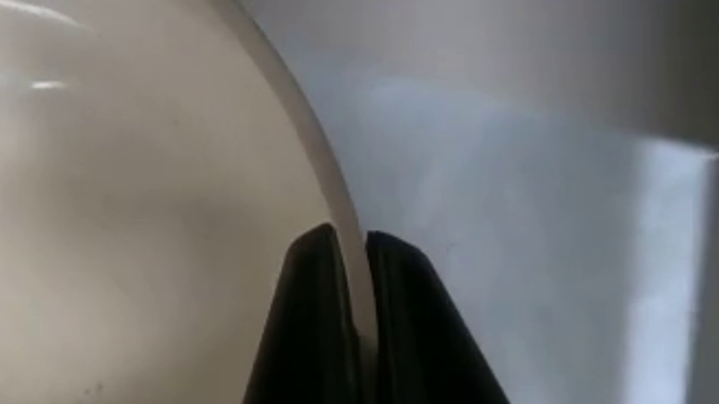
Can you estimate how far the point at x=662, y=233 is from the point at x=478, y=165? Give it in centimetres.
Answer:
17.4
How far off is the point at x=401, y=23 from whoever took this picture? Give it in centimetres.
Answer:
53.8
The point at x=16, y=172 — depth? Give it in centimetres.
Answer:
17.1
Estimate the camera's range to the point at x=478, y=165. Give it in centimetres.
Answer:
65.7
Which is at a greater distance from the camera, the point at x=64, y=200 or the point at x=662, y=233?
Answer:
point at x=662, y=233
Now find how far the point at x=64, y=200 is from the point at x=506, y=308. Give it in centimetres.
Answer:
53.5
